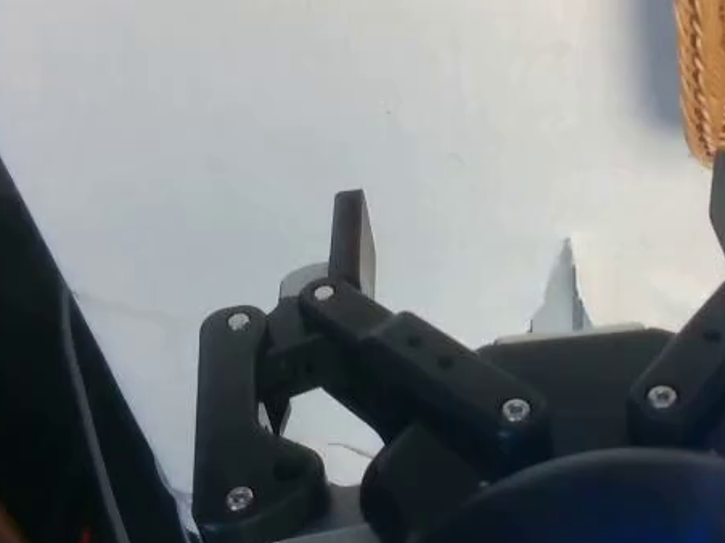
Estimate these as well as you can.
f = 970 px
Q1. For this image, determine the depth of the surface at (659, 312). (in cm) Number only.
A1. 72.9

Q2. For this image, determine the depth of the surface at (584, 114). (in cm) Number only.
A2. 61.7

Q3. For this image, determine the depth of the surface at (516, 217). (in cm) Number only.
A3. 67.7

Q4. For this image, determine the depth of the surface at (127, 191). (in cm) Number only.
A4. 68.2

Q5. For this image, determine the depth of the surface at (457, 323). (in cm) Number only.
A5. 75.0

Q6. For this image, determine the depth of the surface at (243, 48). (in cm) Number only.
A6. 60.2

